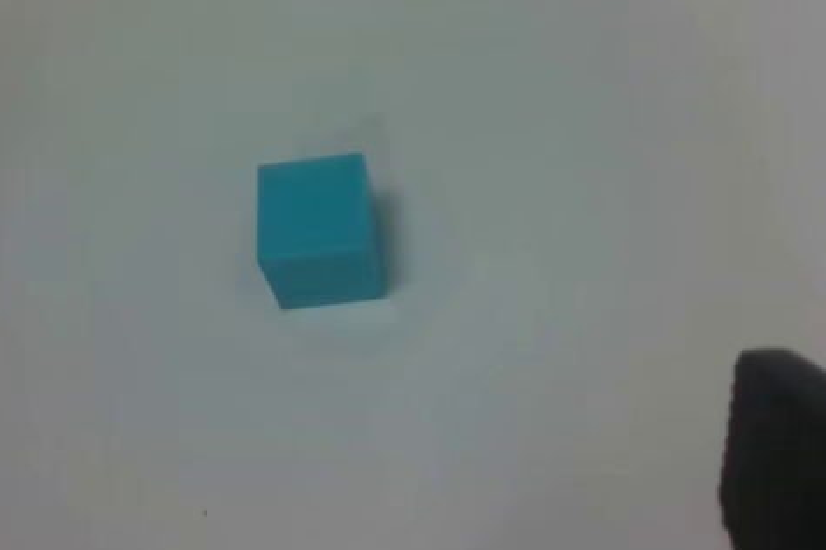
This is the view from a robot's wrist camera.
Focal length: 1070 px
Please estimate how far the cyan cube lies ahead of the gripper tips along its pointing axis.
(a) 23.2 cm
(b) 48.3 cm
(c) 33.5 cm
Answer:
a
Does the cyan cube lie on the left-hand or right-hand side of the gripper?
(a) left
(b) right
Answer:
b
